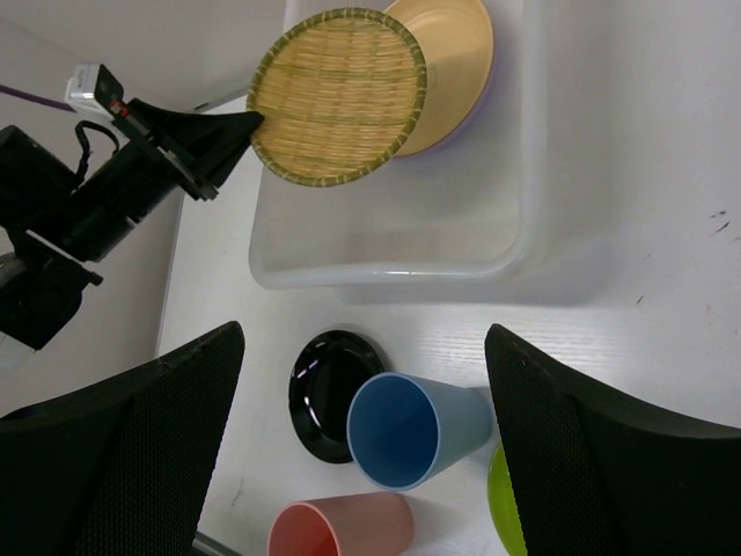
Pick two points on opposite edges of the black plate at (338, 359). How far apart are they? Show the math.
True span ≈ 14.7 cm
Opposite edges: (309, 450), (351, 333)
Span in pixels = √((351 - 309)² + (450 - 333)²) = 124 px
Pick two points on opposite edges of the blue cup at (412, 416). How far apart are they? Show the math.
True span ≈ 8.3 cm
Opposite edges: (386, 373), (444, 470)
Span in pixels = √((444 - 386)² + (470 - 373)²) = 113 px
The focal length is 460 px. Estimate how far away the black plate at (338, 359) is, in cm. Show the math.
Depth = focal length × true span / span in pixels = 460 × 14.7 / 124 = 54.5 cm
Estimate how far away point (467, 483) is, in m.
0.431
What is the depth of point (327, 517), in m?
0.367
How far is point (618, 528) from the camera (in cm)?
6.8
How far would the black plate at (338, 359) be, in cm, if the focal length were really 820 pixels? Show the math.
Depth = focal length × true span / span in pixels = 820 × 14.7 / 124 = 97.2 cm
